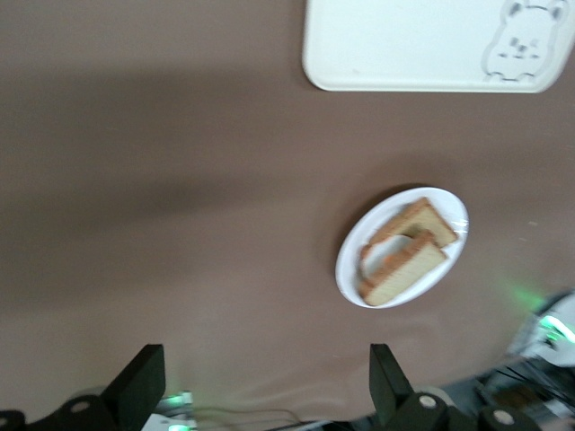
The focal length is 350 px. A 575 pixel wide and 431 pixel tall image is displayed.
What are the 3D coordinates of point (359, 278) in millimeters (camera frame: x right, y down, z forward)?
(109, 93, 547)

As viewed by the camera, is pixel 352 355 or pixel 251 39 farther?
pixel 352 355

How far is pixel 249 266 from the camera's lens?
48.4 cm

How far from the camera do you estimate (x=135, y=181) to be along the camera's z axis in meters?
0.38

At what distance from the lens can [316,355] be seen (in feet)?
2.10

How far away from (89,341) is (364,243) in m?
0.40

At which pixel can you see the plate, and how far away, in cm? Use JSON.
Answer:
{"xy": [351, 268], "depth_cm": 52.8}

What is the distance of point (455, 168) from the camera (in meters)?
0.52

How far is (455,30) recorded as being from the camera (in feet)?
1.34

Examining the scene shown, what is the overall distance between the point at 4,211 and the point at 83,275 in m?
0.10

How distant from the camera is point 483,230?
2.027 ft

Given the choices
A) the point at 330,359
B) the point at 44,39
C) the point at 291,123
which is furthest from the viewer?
the point at 330,359

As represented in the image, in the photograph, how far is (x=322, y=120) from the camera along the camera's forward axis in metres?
0.41

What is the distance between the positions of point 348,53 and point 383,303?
0.37 meters

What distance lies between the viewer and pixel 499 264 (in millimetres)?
689

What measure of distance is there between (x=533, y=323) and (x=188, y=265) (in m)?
0.88

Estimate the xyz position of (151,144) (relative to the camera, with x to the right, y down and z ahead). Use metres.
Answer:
(-0.145, -0.079, 0.363)

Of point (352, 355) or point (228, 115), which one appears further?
point (352, 355)
